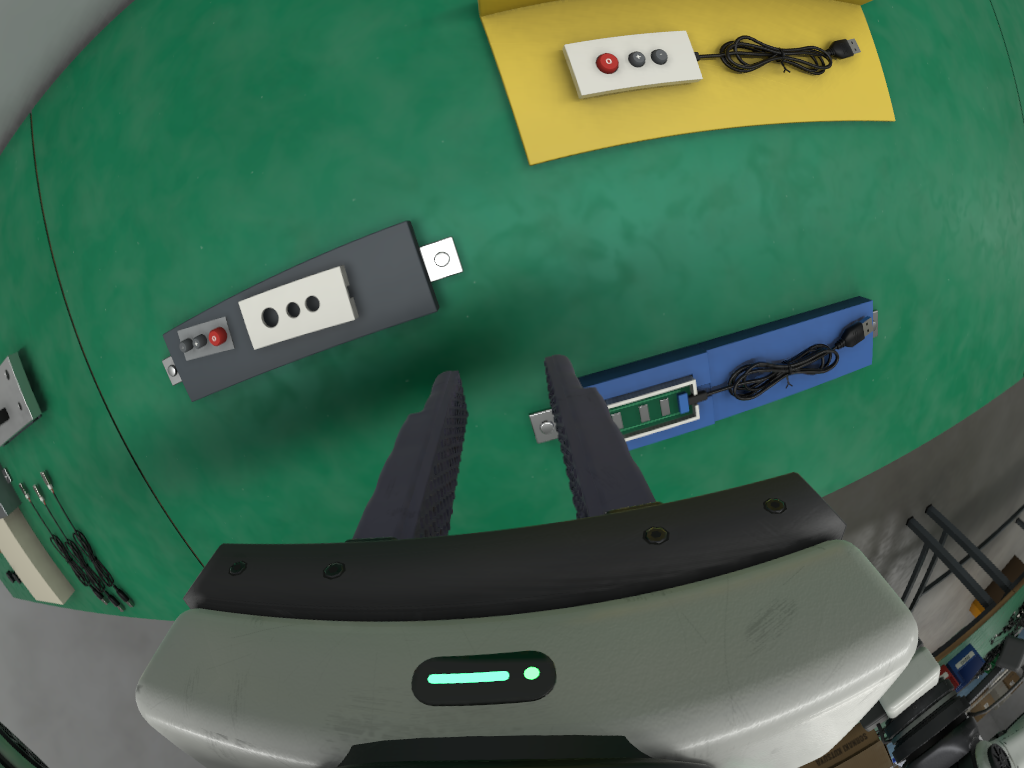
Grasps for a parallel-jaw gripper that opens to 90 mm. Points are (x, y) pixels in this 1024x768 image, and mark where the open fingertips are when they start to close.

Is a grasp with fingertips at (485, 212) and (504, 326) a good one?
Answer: No

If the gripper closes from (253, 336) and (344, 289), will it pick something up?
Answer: No

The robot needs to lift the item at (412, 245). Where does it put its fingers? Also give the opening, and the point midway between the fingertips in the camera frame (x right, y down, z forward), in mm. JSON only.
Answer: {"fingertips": [[273, 259], [315, 368]], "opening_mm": 82, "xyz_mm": [-149, -47, 268]}

